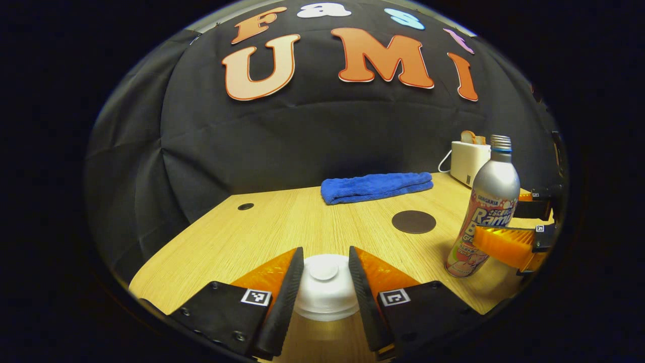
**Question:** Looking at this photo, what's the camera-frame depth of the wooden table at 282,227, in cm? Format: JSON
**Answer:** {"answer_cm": 35.2}

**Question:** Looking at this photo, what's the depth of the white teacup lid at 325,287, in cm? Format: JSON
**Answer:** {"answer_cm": 10.6}

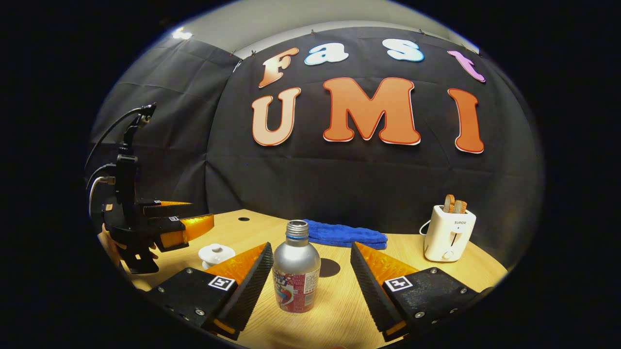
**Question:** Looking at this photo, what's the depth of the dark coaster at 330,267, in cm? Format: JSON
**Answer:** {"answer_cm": 29.8}

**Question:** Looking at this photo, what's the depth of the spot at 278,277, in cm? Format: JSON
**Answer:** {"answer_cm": 15.2}

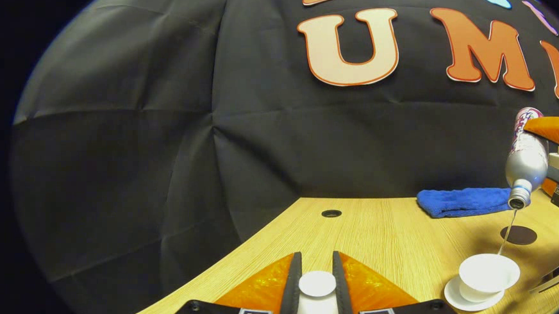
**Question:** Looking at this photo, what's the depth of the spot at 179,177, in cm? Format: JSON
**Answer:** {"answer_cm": 50.7}

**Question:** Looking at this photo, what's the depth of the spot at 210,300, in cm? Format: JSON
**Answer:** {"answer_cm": 19.0}

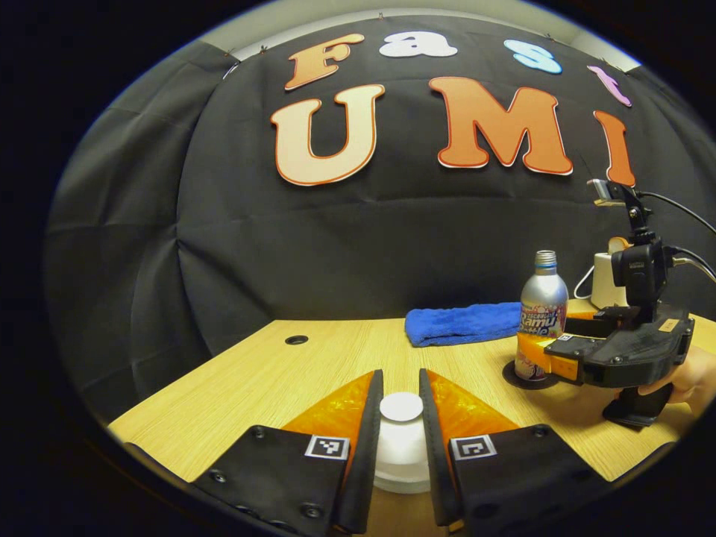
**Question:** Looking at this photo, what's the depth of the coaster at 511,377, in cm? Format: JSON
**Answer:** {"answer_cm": 25.4}

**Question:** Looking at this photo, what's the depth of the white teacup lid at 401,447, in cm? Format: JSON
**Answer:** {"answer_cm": 7.4}

